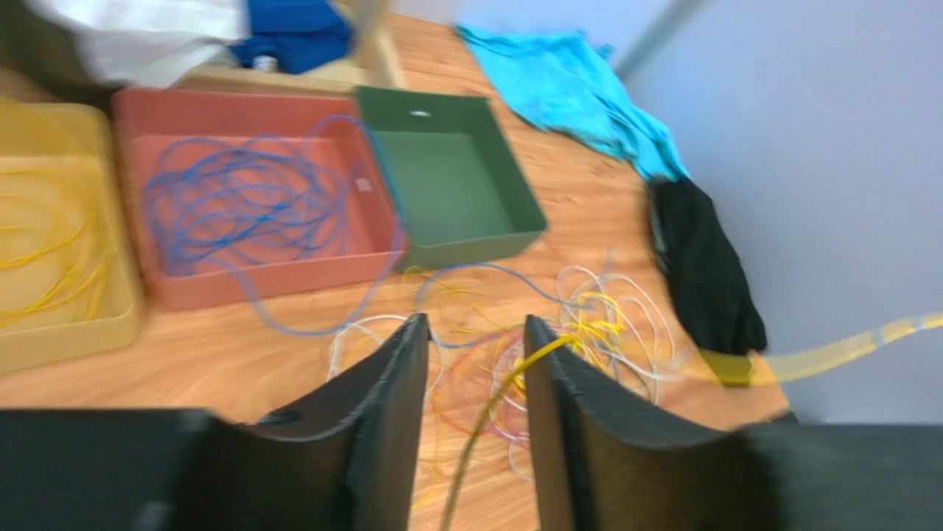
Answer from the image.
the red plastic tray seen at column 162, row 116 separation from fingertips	0.424 m
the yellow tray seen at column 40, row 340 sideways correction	0.272 m to the left
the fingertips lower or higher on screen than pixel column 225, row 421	higher
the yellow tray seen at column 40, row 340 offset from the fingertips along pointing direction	0.072 m
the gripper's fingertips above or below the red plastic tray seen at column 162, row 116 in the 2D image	below
